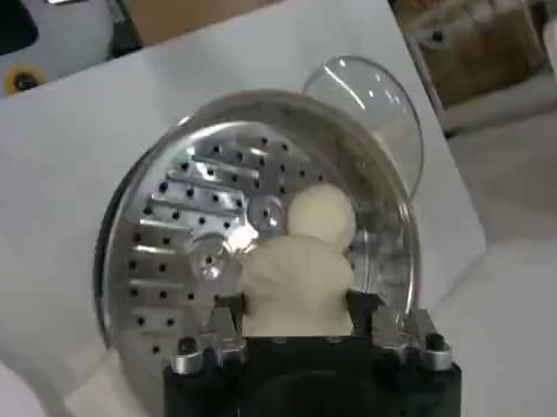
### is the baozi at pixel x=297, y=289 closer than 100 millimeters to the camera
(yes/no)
no

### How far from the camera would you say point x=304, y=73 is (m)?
around 0.601 meters

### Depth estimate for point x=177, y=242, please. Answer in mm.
around 326 millimeters

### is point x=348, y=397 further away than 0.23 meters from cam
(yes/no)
no

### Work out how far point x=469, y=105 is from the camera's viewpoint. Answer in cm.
around 130.4 centimeters

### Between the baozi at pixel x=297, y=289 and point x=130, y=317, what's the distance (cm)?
around 17.3 centimeters

